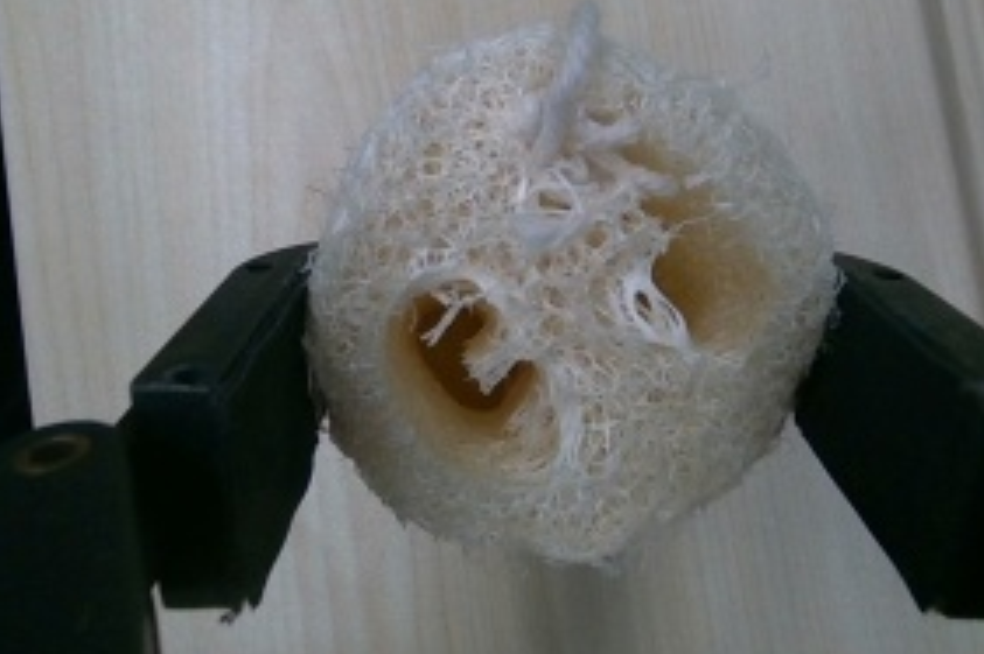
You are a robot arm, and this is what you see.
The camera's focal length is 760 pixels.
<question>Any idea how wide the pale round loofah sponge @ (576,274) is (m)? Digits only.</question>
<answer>0.051</answer>
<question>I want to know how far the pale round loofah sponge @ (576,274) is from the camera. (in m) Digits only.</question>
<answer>0.072</answer>
